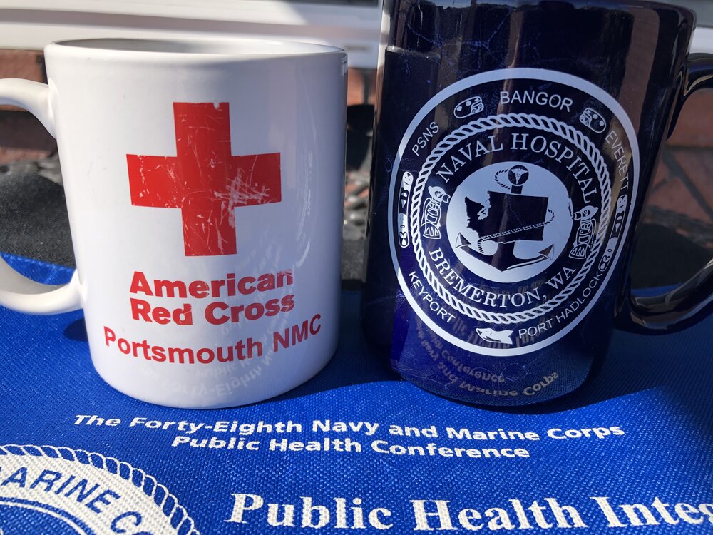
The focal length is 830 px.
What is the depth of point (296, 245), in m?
0.207
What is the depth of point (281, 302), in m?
0.210
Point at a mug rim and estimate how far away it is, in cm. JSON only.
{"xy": [195, 47], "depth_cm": 23.7}
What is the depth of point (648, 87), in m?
0.190
